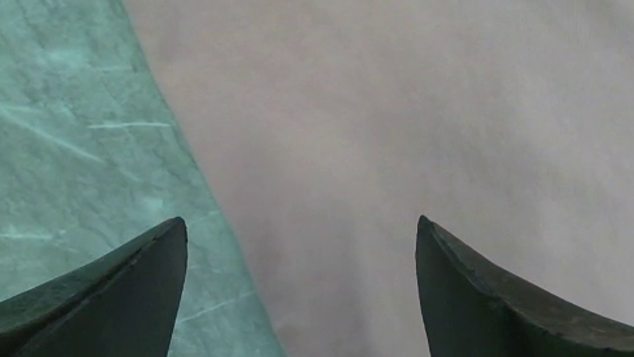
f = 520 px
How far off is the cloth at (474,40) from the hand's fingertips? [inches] Roughly 4.9 inches
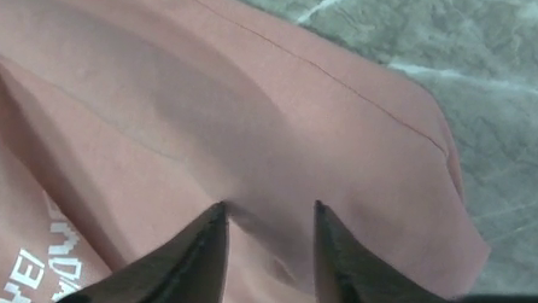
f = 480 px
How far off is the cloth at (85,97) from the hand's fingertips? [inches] Roughly 3.0 inches
